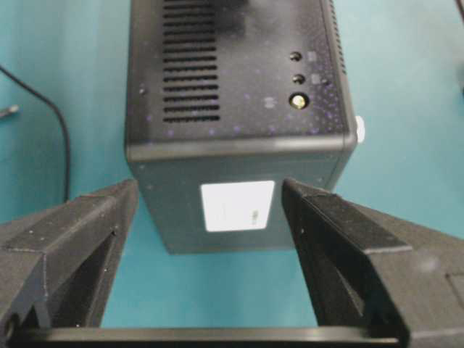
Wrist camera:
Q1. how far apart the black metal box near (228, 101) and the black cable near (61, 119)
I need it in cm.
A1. About 28.7 cm, straight-line.

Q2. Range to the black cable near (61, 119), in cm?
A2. Somewhere near 47.7 cm.

